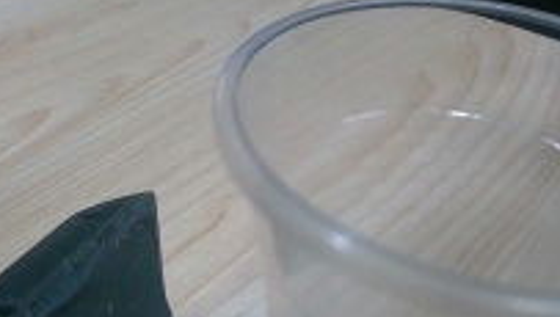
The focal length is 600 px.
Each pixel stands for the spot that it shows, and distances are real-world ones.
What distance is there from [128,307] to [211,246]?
0.327 feet

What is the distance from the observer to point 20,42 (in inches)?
11.63

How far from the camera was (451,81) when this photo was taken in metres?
0.101

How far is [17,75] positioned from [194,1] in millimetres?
109

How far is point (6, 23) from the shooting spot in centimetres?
31.1

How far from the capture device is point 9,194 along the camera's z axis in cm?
20.6

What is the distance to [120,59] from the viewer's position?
28.6cm

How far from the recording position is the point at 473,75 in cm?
10.0

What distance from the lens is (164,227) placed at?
19.4 cm

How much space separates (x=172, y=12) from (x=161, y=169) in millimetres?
137

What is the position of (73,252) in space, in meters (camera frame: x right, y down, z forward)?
(-0.026, 0.012, 0.079)

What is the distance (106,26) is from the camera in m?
0.314

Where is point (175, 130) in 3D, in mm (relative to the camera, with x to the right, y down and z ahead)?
(-39, -10, 238)

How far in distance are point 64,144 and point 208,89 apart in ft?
0.210

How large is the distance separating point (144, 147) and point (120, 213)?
0.142 m

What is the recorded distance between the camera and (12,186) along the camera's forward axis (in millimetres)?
210

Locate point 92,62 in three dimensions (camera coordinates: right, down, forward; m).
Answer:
(-0.082, -0.042, 0.282)
